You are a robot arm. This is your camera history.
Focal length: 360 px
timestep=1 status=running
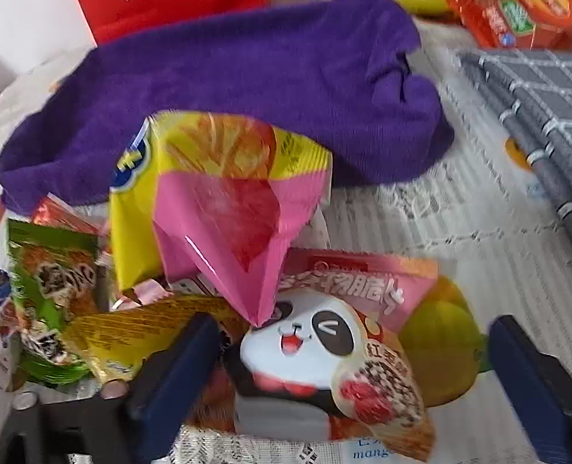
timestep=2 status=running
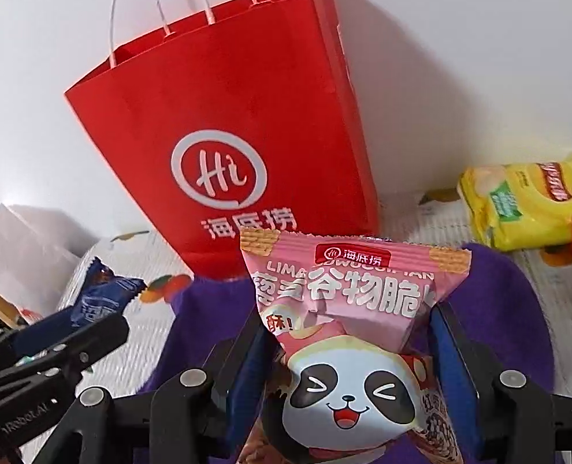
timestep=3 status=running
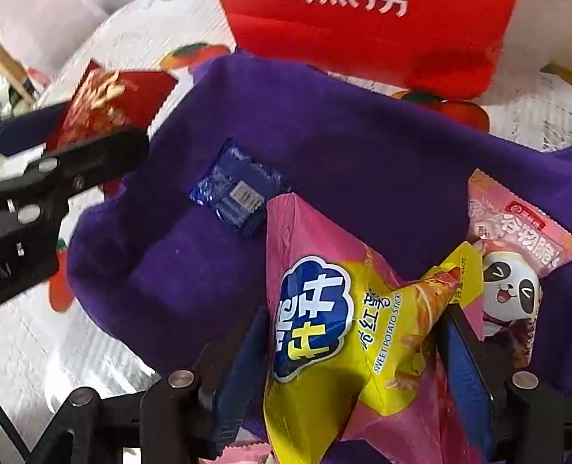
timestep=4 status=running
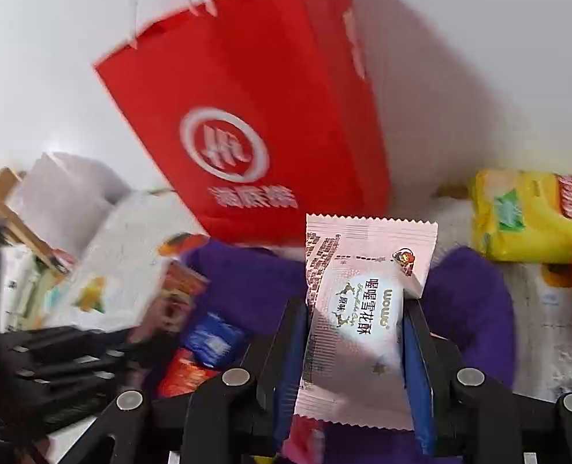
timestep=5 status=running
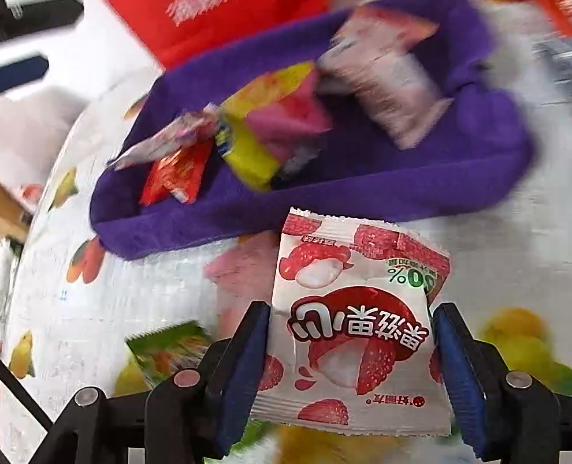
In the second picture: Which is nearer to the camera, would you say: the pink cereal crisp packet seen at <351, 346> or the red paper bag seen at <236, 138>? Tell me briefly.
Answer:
Pretty sure it's the pink cereal crisp packet.
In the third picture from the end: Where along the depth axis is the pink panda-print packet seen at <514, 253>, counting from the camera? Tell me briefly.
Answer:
Around 144 millimetres.
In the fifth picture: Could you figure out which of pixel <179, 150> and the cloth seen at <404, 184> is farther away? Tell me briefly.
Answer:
Pixel <179, 150> is further away.
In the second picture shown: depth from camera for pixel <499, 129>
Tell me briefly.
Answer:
I'd estimate 341 millimetres.
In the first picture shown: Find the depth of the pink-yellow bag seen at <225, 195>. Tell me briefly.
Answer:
The depth is 118 millimetres.
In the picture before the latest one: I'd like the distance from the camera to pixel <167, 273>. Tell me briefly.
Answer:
I'd estimate 235 millimetres.
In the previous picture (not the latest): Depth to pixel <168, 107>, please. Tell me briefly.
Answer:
Roughly 293 millimetres.
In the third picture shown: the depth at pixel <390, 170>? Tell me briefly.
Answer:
That's 220 millimetres.
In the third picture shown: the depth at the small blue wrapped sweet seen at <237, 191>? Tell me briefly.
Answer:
About 225 millimetres from the camera.
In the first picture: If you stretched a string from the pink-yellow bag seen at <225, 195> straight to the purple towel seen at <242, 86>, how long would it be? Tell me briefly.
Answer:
I'd say 188 millimetres.
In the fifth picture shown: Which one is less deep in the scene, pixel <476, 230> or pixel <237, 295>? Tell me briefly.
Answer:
Pixel <476, 230> is in front.
